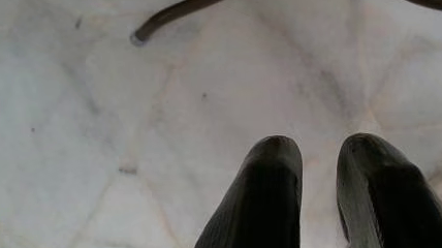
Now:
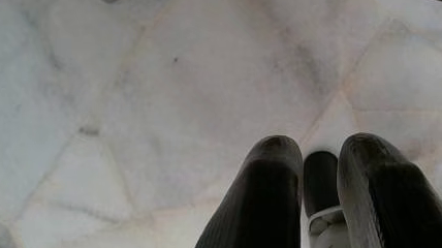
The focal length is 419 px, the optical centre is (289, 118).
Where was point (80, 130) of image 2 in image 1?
[119, 170]
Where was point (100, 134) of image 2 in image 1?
[138, 172]
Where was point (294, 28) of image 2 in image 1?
[317, 54]
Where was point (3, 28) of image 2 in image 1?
[45, 79]
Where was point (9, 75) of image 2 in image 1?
[53, 123]
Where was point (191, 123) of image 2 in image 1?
[224, 155]
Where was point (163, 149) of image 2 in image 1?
[199, 182]
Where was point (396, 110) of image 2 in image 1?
[425, 125]
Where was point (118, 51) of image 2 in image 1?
[150, 91]
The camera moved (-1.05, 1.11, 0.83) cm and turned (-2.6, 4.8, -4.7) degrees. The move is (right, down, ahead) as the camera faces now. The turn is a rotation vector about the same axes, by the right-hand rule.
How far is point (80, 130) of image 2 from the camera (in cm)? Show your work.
Same point in image 1: (119, 170)
Lens distortion: small
Corrected for the turn = (119, 170) rotated by (2.6, -4.8, 4.7) degrees = (74, 136)
Disparity in x = 74 − 80 = -6 px, too small to triangulate
Depth by eye ≈ 67.9 cm
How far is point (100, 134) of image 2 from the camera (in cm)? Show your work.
Same point in image 1: (138, 172)
Lens distortion: small
Corrected for the turn = (138, 172) rotated by (2.6, -4.8, 4.7) degrees = (94, 140)
Disparity in x = 94 − 100 = -6 px, too small to triangulate
Depth by eye ≈ 67.7 cm
